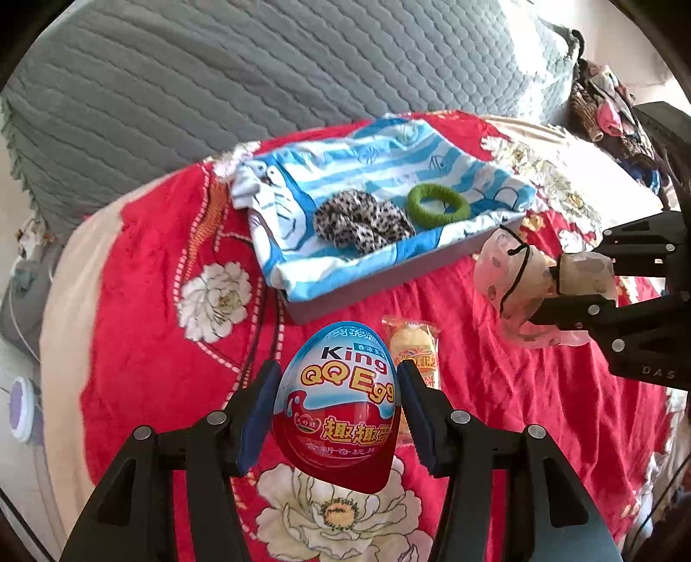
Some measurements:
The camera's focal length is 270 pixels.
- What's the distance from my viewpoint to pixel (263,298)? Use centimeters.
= 24.5
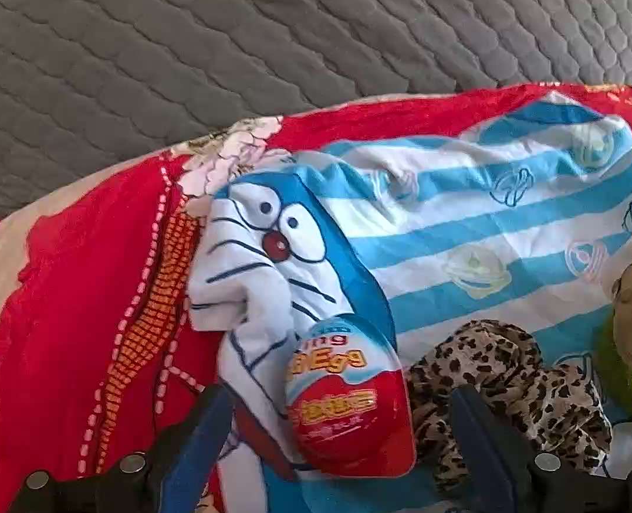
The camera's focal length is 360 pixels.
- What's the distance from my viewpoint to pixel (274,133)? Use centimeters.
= 31.8
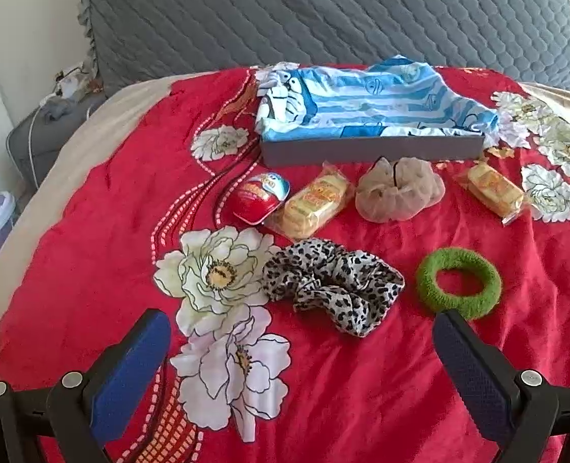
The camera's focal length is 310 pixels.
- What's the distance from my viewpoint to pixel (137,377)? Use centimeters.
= 8.2
